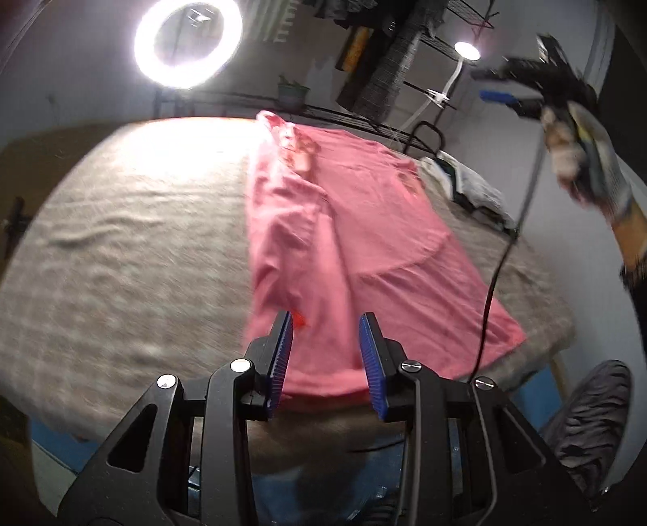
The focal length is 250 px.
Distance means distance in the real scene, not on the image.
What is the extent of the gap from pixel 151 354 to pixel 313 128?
56.6 cm

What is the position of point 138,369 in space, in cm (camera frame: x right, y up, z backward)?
(-13.9, -8.5, -13.1)

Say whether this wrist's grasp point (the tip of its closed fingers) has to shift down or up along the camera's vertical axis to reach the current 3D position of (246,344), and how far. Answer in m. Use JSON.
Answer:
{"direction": "down", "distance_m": 0.033}

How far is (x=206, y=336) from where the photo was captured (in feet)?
0.558

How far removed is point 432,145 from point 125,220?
1.663 m

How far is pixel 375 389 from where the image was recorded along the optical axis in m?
0.075

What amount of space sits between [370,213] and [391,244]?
6.3 cm

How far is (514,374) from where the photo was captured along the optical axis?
0.219 meters

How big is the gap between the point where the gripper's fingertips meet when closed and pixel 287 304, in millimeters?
85

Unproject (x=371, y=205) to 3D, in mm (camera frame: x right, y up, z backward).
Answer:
(72, 77, -366)

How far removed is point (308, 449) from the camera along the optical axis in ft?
0.432

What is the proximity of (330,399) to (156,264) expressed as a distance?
0.195 m

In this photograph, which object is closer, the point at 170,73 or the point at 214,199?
the point at 214,199

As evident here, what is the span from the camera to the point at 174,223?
0.777 ft

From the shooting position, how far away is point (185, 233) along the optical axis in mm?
232

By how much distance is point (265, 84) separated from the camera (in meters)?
1.165

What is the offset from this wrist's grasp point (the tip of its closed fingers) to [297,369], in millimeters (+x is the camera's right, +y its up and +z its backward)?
(-20, -50, -39)

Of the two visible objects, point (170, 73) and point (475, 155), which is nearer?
point (170, 73)

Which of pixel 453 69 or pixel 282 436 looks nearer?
pixel 282 436

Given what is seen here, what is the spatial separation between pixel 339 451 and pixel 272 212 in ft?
0.824

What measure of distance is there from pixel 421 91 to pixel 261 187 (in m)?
1.117

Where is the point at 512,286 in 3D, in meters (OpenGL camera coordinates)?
(0.346, -0.057, -0.356)

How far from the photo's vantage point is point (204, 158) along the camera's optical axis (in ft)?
1.130

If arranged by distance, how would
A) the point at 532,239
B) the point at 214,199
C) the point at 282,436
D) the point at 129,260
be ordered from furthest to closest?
the point at 532,239
the point at 214,199
the point at 129,260
the point at 282,436

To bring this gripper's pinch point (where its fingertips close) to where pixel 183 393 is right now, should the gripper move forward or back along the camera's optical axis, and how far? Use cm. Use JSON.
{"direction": "back", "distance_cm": 6.9}

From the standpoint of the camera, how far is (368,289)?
247 millimetres

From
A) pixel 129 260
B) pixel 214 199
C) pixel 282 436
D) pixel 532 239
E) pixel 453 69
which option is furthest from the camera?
pixel 453 69
